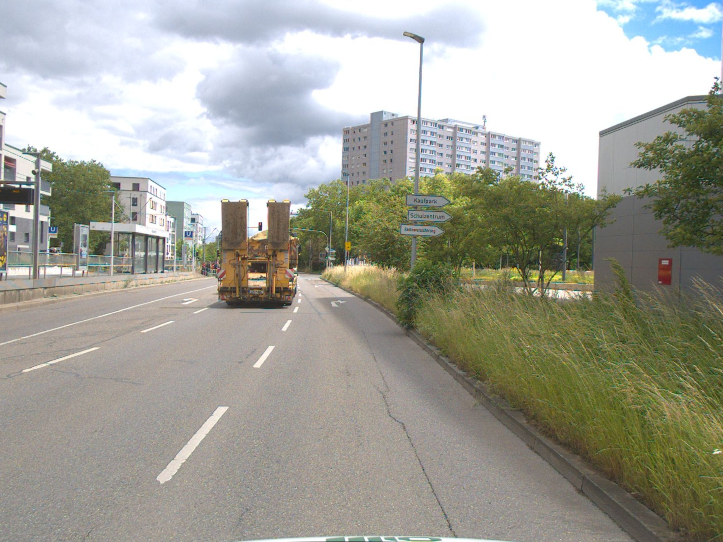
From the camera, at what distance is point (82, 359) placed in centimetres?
1150

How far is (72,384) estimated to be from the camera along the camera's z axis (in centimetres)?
923

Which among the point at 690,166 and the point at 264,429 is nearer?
the point at 264,429

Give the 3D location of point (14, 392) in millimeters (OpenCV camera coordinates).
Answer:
(-4112, 1373, 8555)

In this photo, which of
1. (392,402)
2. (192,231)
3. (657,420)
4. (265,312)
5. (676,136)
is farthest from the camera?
(192,231)

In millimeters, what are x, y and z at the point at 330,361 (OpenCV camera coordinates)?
(-514, 1403, 11921)

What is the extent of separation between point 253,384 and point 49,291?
19.6 meters

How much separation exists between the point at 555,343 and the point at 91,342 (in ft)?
31.6

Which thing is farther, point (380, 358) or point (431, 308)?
point (431, 308)

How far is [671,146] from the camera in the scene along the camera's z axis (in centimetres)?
968

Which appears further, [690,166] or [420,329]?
[420,329]

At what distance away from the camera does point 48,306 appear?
24122 mm

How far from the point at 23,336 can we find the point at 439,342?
851 centimetres

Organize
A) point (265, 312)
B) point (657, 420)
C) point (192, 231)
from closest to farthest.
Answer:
point (657, 420)
point (265, 312)
point (192, 231)

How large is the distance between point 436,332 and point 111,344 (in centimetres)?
617

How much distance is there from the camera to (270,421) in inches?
289

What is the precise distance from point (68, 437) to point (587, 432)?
14.4 ft

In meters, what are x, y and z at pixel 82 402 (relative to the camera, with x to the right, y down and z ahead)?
(-3.12, 1.40, 8.08)

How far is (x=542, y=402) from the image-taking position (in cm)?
663

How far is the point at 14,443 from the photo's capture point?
6.19 meters

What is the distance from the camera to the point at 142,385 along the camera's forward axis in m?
9.21

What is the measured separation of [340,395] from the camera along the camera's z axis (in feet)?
28.8

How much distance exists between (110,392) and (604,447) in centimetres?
599
